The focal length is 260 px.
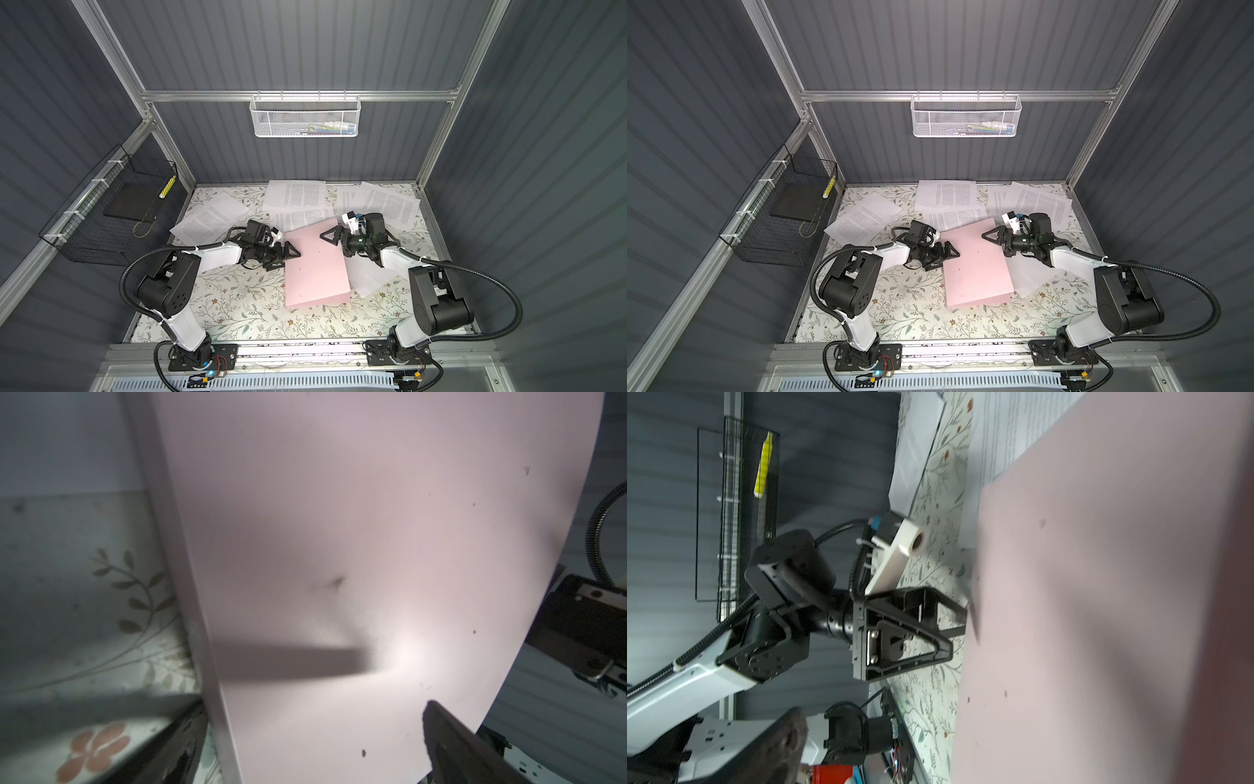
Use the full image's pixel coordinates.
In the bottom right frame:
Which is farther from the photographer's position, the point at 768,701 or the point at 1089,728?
the point at 768,701

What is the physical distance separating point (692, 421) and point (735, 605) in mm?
391

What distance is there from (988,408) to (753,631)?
36.2 centimetres

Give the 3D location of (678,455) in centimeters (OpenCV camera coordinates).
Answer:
(-56.7, -26.9, 52.6)

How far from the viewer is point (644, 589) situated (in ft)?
1.805

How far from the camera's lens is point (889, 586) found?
28.1 cm

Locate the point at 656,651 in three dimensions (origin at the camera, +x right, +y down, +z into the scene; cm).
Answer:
(-66.1, 13.8, 58.3)

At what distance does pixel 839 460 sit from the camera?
670 mm

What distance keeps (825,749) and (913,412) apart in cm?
65.2

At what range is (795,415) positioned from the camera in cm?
60.9

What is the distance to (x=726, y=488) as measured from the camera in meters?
0.559

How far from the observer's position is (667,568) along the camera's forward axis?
559mm

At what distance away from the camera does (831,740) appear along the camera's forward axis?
46.1 cm

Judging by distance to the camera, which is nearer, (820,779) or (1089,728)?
(1089,728)

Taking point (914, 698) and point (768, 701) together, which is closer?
point (914, 698)

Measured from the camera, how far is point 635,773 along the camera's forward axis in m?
0.311

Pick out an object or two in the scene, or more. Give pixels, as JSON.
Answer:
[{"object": "pink cover", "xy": [1096, 590]}]

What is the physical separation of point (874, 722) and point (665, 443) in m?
0.703
